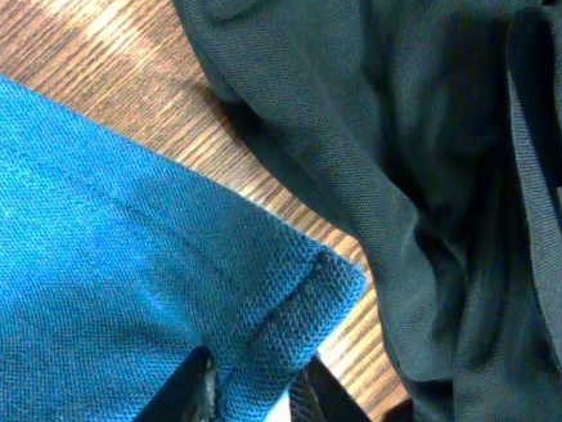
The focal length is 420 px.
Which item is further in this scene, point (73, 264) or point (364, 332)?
point (364, 332)

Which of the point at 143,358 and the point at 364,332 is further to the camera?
the point at 364,332

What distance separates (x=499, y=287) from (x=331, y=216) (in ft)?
0.20

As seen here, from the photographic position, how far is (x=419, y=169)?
6.37 inches

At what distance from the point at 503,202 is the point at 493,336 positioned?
47 millimetres

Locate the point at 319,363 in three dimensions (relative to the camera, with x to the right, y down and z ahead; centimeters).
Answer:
(0.7, 3.0, 8.2)

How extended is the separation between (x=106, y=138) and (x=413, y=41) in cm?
10.8

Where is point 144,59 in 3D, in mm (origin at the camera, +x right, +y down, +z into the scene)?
(-47, -52, 139)

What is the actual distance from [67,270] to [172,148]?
0.178 ft

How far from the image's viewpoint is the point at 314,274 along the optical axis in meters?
0.09

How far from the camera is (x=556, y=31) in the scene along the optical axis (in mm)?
127

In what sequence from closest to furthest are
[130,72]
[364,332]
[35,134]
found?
[35,134]
[130,72]
[364,332]

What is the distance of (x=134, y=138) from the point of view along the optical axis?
14.4 centimetres

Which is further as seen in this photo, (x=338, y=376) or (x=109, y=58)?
(x=338, y=376)

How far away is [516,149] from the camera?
0.457 ft

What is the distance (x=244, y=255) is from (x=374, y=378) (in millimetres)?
123

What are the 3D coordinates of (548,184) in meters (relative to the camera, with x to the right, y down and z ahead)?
(0.094, -0.009, 0.152)

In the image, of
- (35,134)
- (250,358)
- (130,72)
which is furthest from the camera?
(130,72)

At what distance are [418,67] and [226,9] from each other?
7.0cm

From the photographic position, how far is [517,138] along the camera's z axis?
0.14 m

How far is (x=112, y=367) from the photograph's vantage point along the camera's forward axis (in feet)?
0.40

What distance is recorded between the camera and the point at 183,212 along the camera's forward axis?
0.12 meters

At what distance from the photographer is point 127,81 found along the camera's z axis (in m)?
0.14
